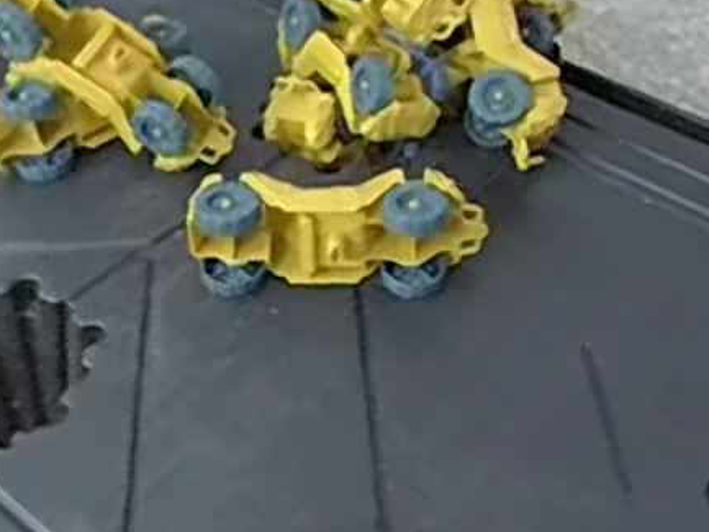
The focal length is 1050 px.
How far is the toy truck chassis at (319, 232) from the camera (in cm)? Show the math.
Edge pixels: (185, 238), (489, 232)
Actual size ≈ 18.9 cm
Apparent size = √((489 - 185)² + (238 - 232)²) = 304 px
Depth = focal length · actual size / apparent size = 1050 · 18.9 / 304 = 65.3 cm
